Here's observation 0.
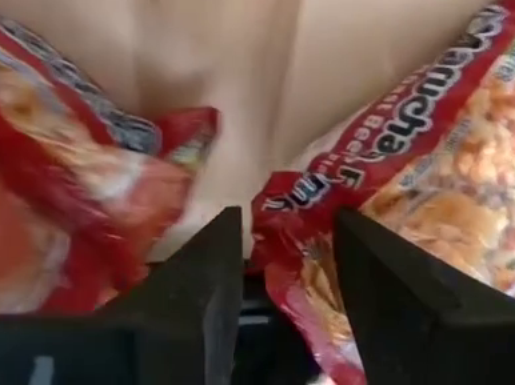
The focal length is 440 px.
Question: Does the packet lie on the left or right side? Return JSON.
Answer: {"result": "right"}

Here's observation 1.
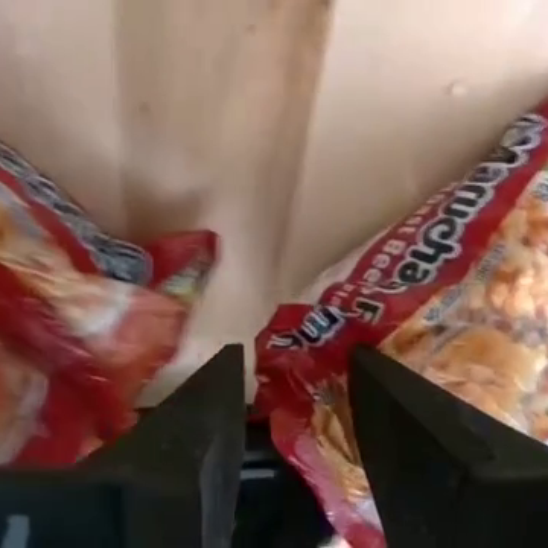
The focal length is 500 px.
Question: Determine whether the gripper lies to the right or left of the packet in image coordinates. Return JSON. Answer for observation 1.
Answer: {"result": "left"}

